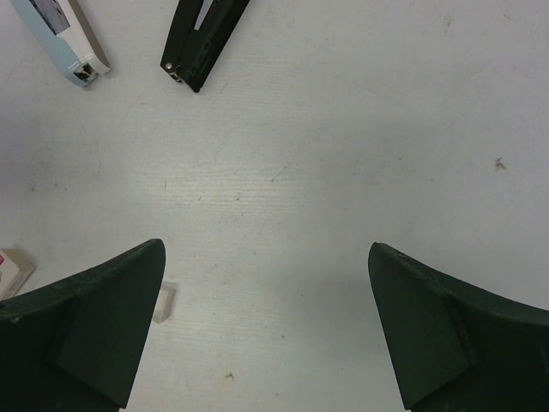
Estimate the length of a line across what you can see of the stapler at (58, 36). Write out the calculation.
True span ≈ 4.9 cm
Endpoints: (43, 47), (85, 17)
Span in pixels = √((85 − 43)² + (47 − 17)²) = 52 px
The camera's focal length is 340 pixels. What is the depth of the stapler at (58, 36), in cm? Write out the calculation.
Distance from the camera = focal length × true span / span in pixels = 340 × 4.9 / 52 = 32.0 cm
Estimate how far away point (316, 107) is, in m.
0.317
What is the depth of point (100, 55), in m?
0.316
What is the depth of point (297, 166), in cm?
31.5
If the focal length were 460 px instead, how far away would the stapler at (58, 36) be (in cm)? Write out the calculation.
Distance from the camera = focal length × true span / span in pixels = 460 × 4.9 / 52 = 43.3 cm
